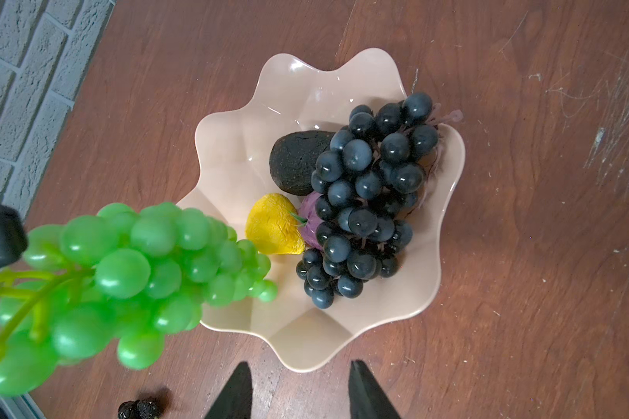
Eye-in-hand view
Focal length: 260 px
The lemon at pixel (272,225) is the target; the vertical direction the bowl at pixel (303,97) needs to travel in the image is down.
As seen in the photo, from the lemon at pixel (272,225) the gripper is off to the right.
